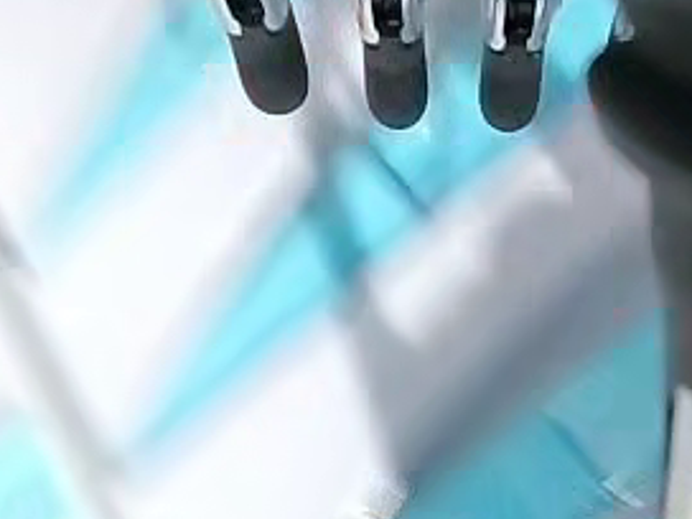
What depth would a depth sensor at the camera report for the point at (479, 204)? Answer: 20.8 cm
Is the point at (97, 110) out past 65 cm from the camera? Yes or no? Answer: no
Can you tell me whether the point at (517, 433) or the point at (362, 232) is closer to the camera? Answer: the point at (517, 433)
